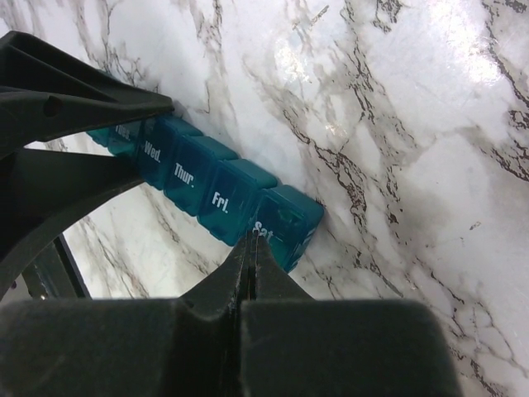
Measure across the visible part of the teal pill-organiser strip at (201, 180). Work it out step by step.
True size ≈ 4.2 cm
Opposite edges: (184, 210), (223, 145)
Size in the image = sqrt((223 - 184)^2 + (210 - 145)^2) = 76 px
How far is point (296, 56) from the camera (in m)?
0.151
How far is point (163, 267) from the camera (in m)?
0.248
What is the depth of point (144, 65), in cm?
21.1
